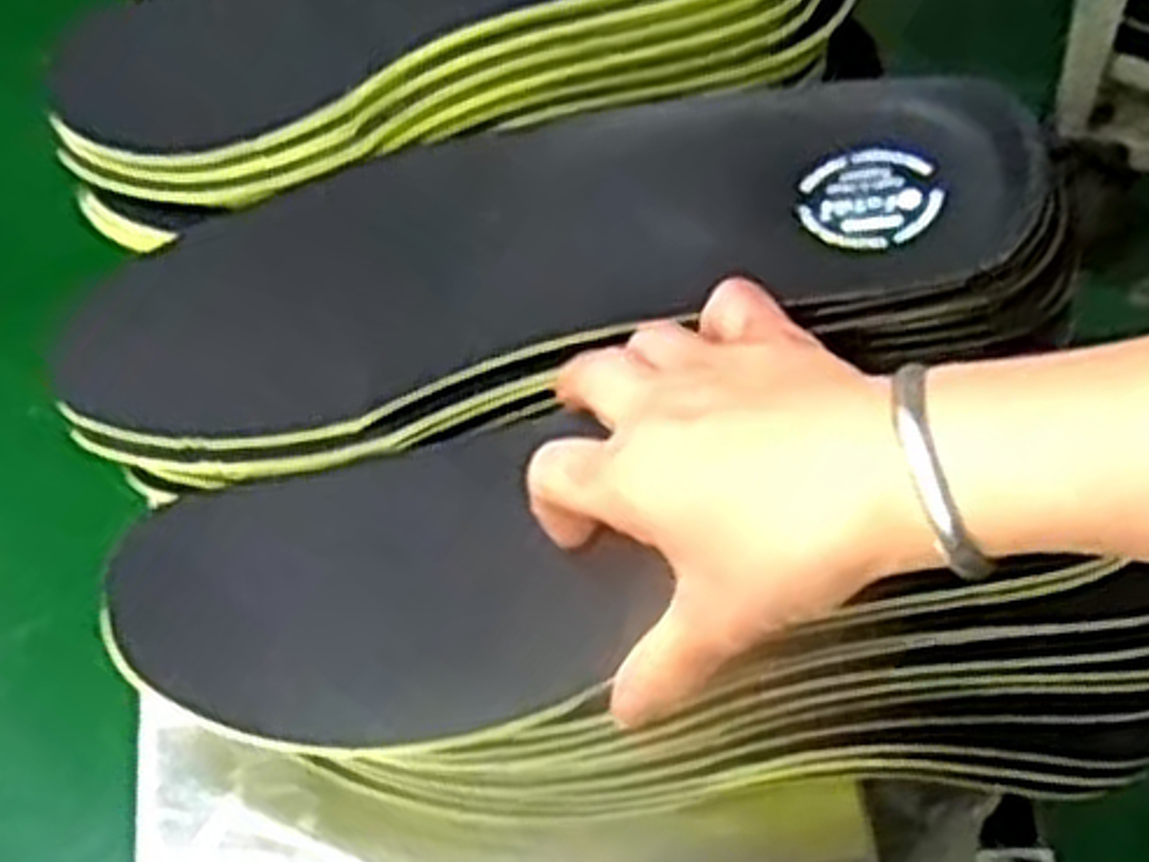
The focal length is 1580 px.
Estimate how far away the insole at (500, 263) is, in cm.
50.2
